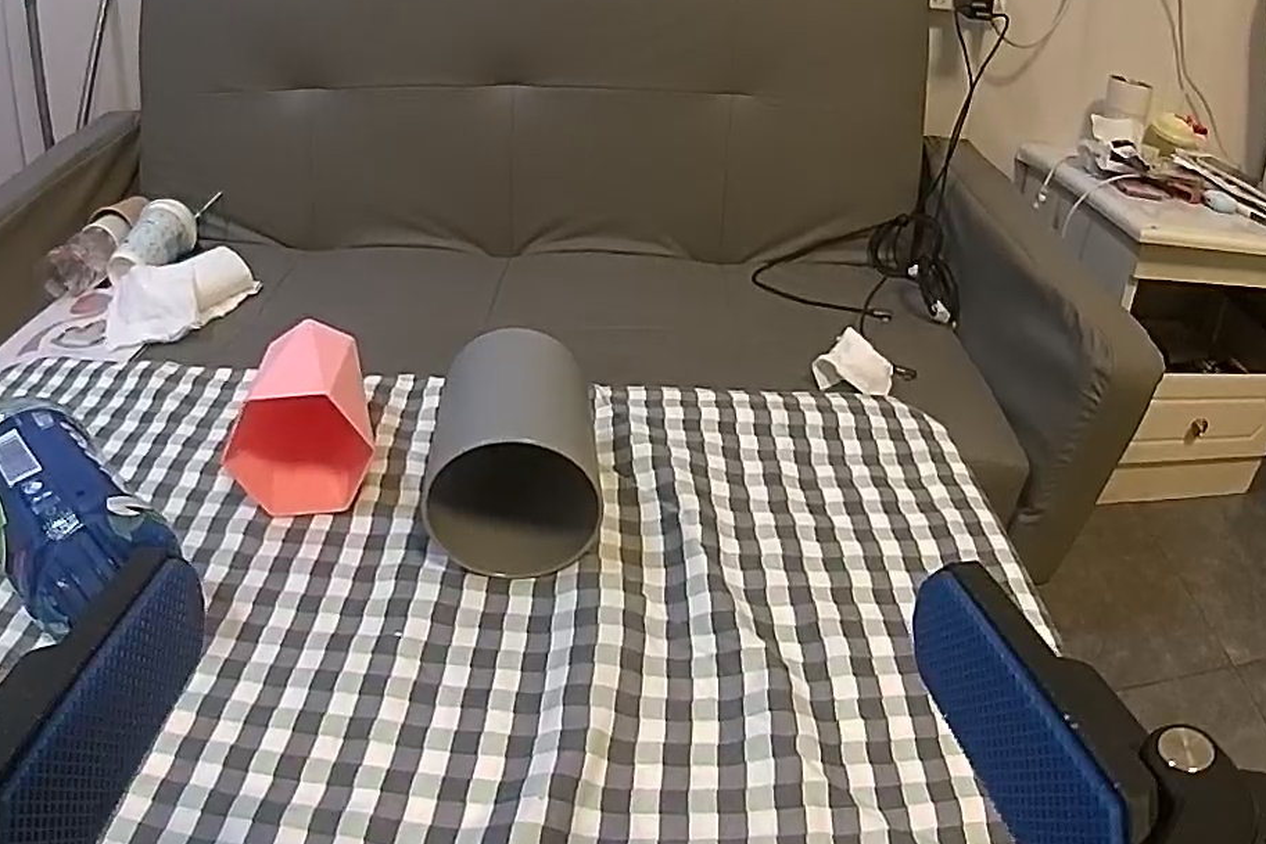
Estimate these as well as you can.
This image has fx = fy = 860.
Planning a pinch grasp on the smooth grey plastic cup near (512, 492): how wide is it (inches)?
about 2.5 in
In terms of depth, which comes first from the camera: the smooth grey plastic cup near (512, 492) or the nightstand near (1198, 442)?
the smooth grey plastic cup
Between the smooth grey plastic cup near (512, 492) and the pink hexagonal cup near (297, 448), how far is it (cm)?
about 9.9 cm
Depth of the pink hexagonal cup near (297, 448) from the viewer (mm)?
about 367 mm
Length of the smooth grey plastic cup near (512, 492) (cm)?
about 11.0 cm
